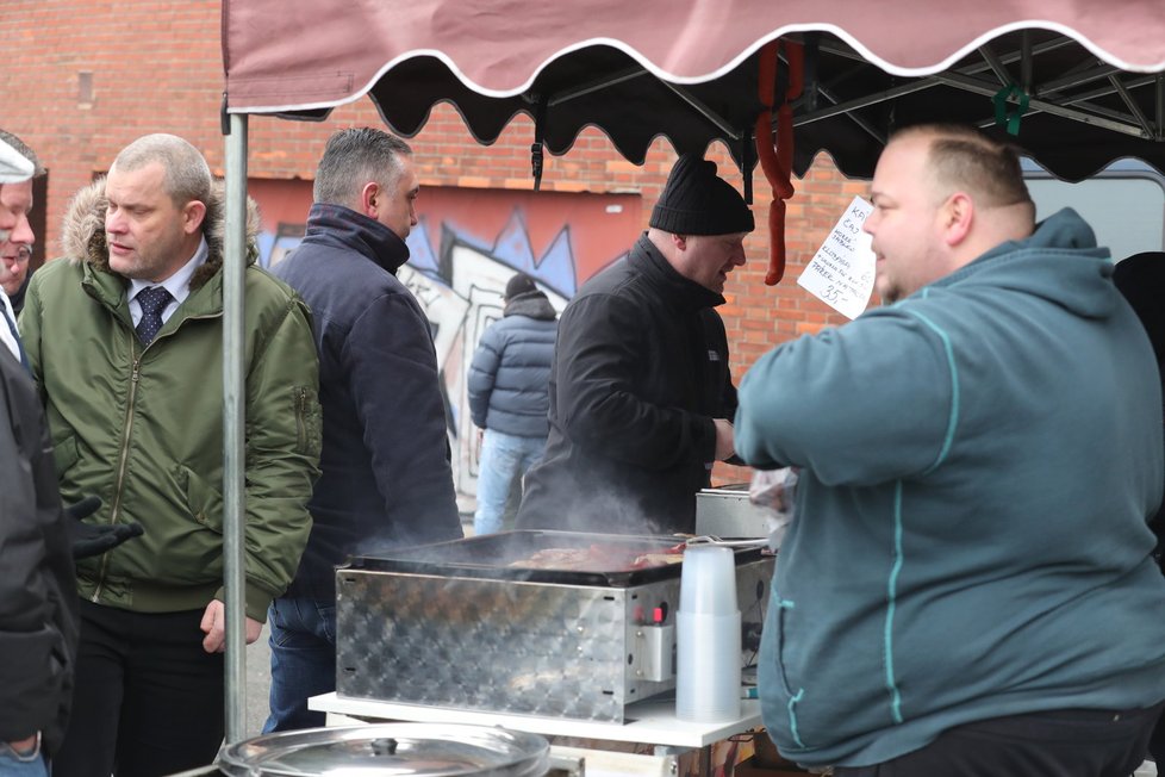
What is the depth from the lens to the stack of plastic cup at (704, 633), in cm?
572.7
